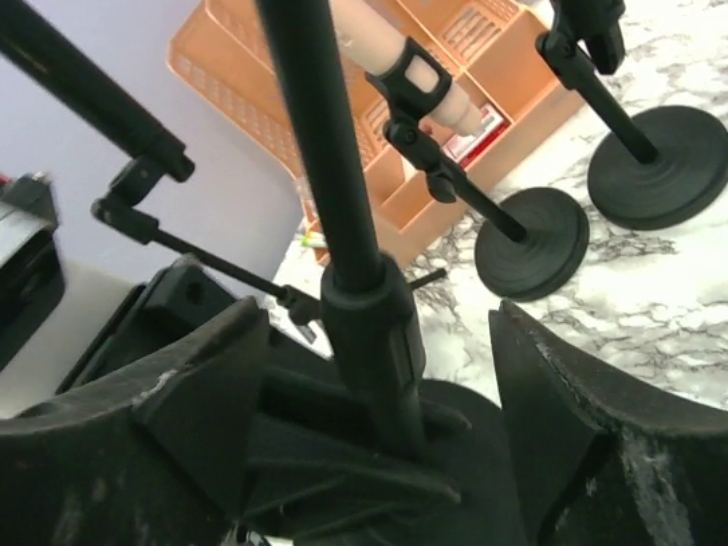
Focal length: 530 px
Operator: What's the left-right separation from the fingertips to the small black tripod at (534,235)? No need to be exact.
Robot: 12cm right.
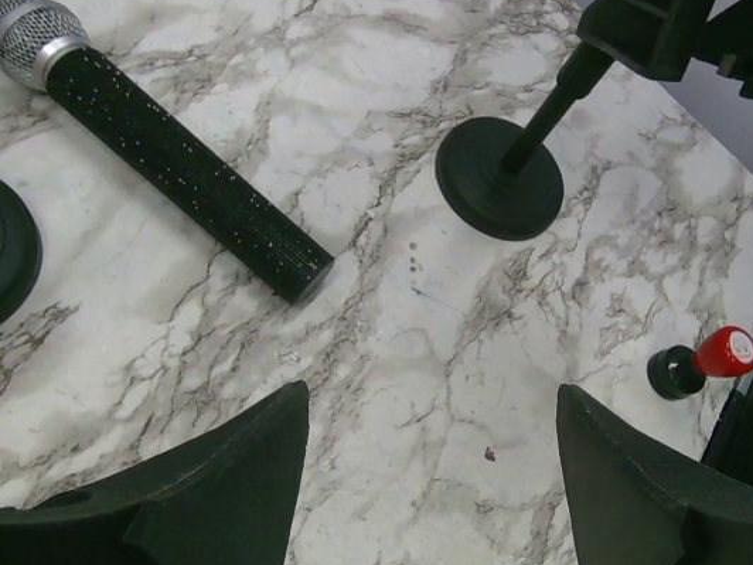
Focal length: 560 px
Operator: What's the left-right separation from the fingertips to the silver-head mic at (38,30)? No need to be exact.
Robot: 22cm left.
